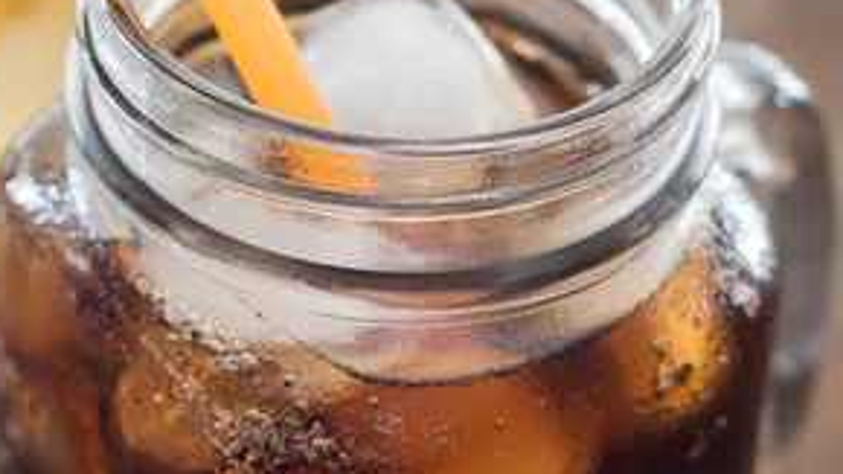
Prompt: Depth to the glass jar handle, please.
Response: 41.0 cm

